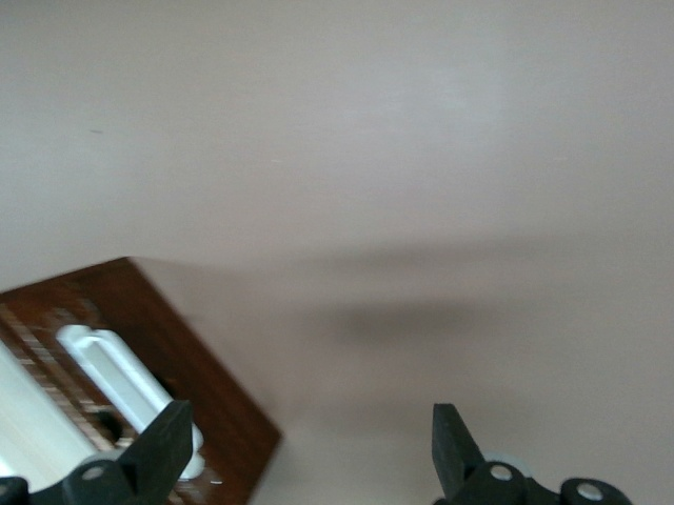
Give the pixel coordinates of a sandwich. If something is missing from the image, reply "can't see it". can't see it
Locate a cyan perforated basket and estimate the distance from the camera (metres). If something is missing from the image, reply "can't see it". can't see it
